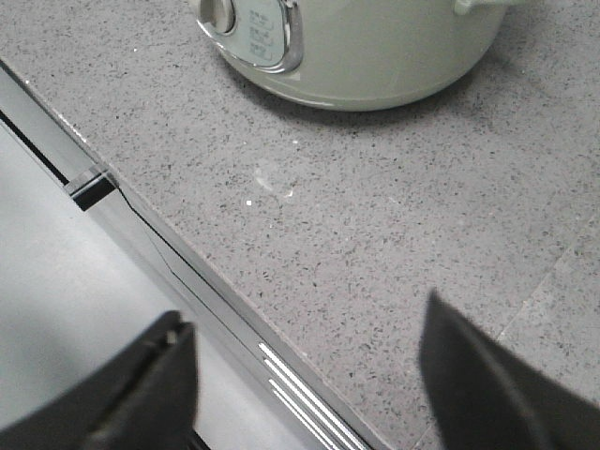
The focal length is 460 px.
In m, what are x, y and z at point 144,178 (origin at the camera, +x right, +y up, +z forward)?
(-0.109, 0.026, 0.333)

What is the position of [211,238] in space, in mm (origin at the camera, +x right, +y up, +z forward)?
(-58, -16, 310)

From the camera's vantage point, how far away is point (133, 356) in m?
0.09

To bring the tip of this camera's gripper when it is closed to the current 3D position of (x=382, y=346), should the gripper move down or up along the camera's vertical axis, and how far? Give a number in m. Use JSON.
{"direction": "down", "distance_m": 0.047}

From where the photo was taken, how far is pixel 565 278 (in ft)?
0.98

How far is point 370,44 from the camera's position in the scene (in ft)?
0.94

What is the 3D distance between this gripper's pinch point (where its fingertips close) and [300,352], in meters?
0.17

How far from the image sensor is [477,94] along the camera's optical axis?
1.230 ft

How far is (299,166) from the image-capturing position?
33.9 centimetres

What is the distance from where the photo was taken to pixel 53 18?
41.4 cm

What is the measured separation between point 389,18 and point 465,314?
0.602ft

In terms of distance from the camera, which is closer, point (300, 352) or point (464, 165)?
point (300, 352)

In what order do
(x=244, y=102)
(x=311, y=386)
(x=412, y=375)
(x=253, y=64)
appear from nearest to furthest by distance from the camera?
(x=412, y=375) → (x=311, y=386) → (x=253, y=64) → (x=244, y=102)

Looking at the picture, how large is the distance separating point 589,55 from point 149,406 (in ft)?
1.48

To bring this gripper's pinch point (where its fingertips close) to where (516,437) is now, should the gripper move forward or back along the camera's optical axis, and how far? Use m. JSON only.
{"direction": "back", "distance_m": 0.048}

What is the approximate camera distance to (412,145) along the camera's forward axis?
13.73 inches

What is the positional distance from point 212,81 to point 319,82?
4.24 inches

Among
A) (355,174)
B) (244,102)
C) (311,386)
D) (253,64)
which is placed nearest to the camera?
(311,386)

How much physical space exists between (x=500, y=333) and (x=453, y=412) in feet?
0.69

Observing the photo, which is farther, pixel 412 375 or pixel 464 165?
pixel 464 165

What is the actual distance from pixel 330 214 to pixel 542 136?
0.580 ft

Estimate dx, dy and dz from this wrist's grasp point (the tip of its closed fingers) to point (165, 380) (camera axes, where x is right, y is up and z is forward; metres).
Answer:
(-0.029, -0.002, -0.023)

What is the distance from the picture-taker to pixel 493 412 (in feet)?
0.25

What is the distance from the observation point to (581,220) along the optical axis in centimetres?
31.8

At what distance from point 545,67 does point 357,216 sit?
21.9 cm

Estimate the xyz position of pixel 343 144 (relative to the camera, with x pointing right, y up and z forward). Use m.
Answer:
(0.035, 0.052, 0.349)
